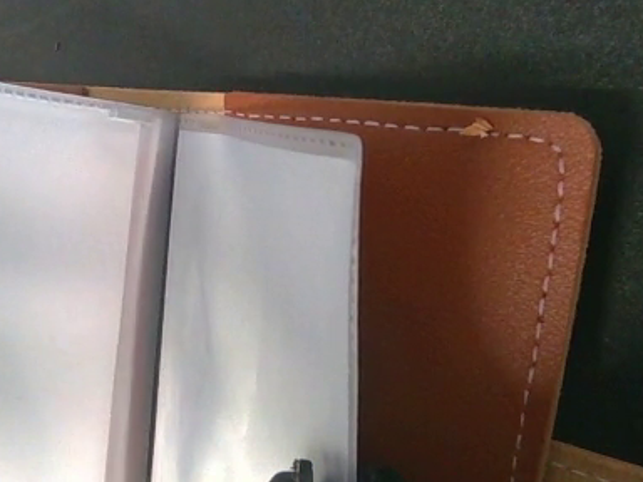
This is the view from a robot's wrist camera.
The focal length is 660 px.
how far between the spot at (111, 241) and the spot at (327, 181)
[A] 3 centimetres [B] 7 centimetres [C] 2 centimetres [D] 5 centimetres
D
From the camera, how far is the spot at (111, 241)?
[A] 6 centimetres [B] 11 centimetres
B
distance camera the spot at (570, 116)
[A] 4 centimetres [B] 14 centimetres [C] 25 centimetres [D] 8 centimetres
D
